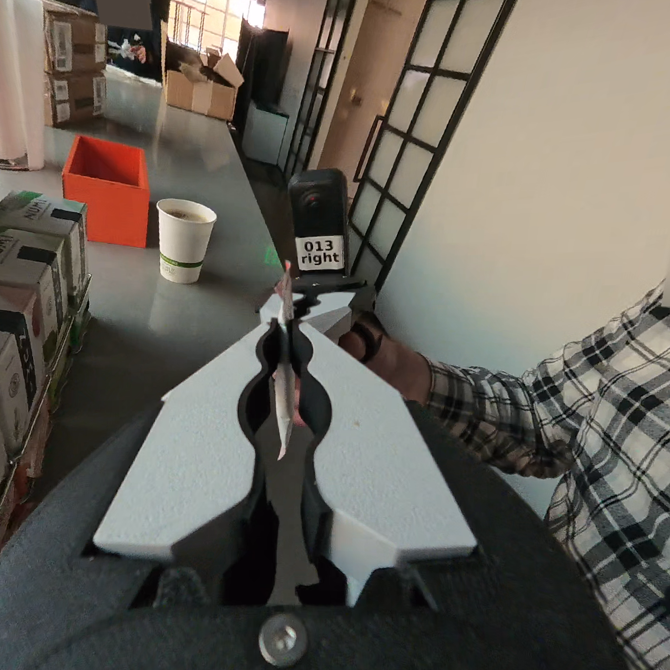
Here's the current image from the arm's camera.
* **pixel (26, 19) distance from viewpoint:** 68.4 centimeters
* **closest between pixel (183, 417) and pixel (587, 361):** pixel (183, 417)
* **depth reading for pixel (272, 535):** 32.7 centimeters
